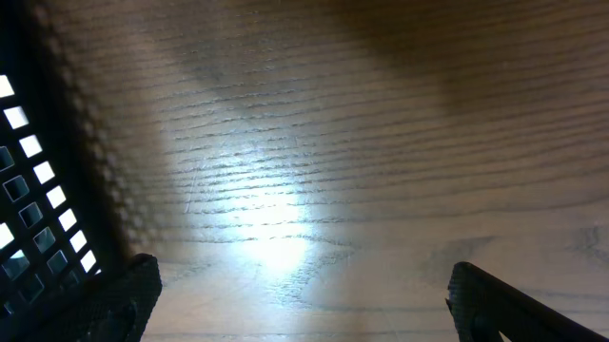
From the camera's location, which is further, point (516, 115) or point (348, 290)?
point (348, 290)

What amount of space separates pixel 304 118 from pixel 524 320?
11.0 cm

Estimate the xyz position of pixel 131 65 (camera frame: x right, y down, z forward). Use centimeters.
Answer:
(-7.7, -4.7, 13.8)

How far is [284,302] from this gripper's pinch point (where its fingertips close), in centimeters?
11.2

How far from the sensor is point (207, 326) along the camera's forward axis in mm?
205

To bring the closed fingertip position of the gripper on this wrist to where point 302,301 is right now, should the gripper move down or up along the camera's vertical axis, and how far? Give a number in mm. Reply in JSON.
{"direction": "down", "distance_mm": 49}

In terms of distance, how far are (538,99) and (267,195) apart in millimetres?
137

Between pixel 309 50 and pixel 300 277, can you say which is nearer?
pixel 309 50

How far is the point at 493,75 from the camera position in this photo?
13.8 cm

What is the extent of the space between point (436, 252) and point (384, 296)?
43mm

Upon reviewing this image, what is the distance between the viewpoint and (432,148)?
152 mm

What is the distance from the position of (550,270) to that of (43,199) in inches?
10.52

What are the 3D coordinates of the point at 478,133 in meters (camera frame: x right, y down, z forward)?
(0.085, -0.018, 0.148)

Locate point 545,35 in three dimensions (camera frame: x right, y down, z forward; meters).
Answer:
(0.104, -0.057, 0.131)

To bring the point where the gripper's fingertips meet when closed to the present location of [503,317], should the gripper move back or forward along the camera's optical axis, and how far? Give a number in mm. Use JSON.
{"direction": "back", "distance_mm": 25}

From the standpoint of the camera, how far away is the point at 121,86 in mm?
142

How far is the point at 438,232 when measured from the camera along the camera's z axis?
0.563ft

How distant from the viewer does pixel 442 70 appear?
0.450 ft

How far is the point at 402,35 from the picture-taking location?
5.19 inches

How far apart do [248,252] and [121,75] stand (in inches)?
4.41

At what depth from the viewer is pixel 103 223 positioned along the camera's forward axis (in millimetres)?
167

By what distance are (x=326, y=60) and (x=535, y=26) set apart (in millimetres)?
89

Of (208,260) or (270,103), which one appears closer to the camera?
(270,103)

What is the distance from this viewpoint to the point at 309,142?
0.15 m

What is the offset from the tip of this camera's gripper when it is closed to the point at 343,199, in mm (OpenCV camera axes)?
(22, -19, 70)
